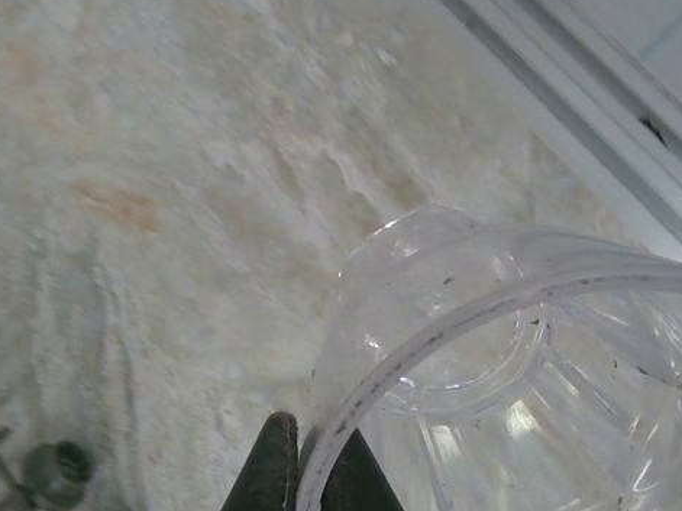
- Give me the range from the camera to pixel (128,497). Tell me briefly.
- Around 28.8 centimeters.
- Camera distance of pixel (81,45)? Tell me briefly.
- I'd estimate 30.0 centimeters.
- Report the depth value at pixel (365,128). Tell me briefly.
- It's 28.0 centimeters away.
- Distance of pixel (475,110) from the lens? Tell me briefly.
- That's 27.5 centimeters.
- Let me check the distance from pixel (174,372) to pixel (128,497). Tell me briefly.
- 6.9 centimeters or so.
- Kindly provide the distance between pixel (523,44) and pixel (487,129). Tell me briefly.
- Around 4.7 centimeters, point to point.
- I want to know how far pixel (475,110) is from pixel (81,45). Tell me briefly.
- Looks like 21.5 centimeters.
